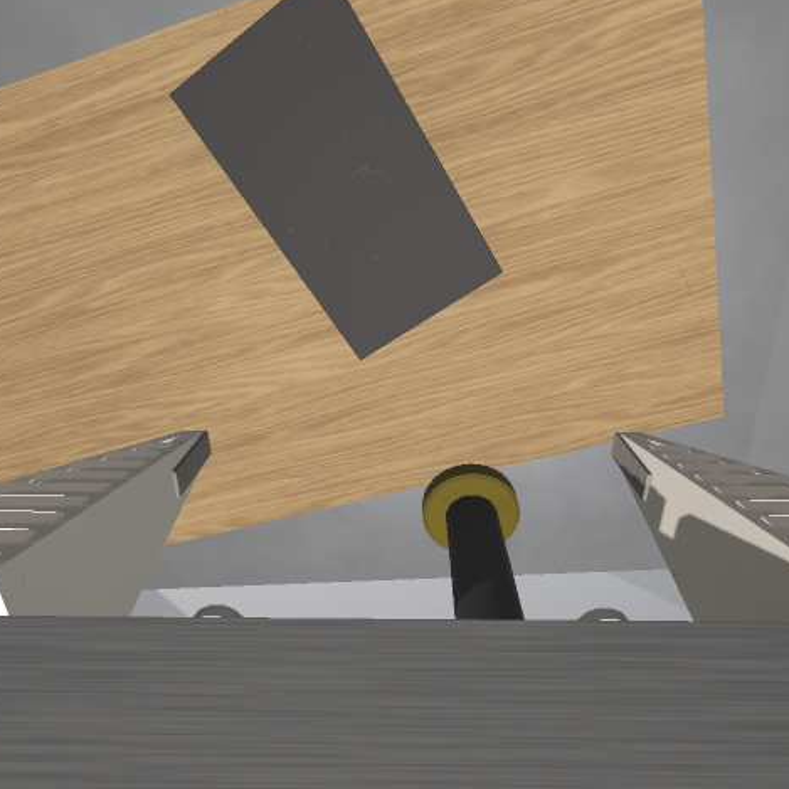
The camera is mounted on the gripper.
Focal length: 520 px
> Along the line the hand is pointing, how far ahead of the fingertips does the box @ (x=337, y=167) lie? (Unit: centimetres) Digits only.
28.9
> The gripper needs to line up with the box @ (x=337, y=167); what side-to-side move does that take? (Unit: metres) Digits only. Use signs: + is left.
+0.050
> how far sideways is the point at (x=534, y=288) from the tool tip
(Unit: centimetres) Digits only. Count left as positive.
-9.9
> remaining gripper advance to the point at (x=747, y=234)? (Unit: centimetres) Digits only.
32.4
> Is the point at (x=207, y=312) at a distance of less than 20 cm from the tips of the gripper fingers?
No.
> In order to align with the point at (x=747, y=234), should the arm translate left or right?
right
